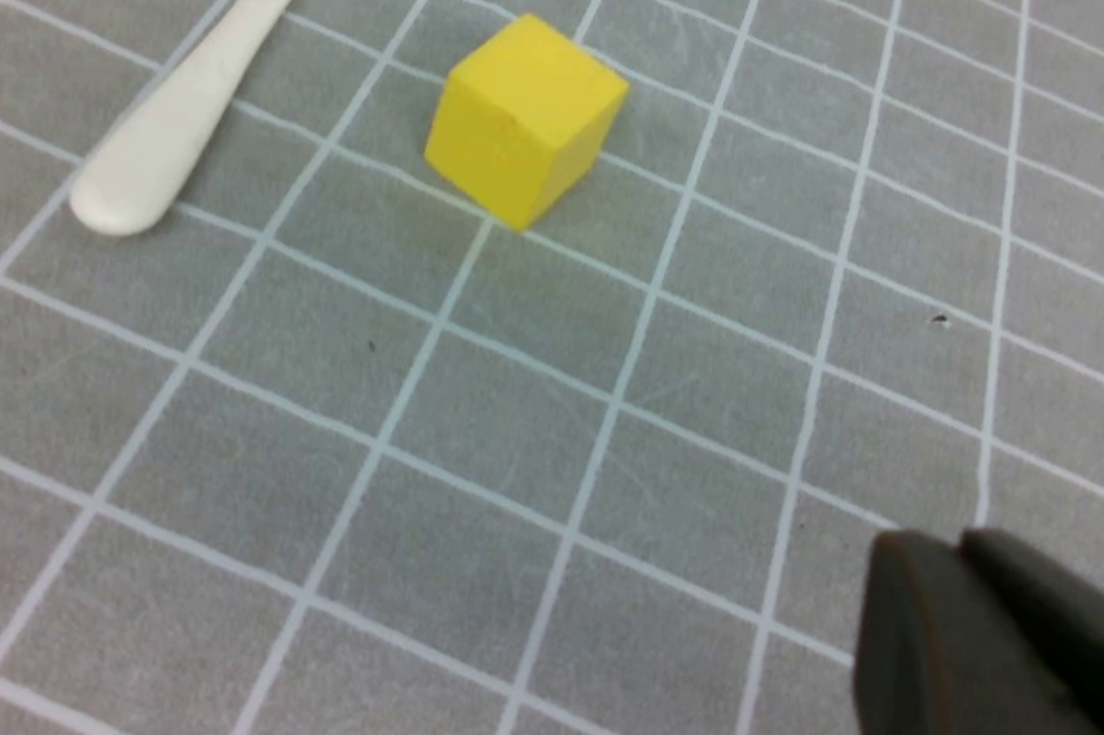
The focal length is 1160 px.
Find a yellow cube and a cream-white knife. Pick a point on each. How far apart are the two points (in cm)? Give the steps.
Yellow cube: at (527, 108), depth ≈ 29.1 cm
Cream-white knife: at (129, 184), depth ≈ 28.0 cm
Offset across the image ≈ 9.8 cm
Depth offset = 29.1 - 28.0 = 1.1 cm
Distance = sqrt(offset across the image^2 + depth offset^2) = sqrt(9.8^2 + 1.1^2) = 9.9 cm
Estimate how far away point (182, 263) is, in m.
0.283
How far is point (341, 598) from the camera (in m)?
0.247
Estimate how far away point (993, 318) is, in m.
0.340
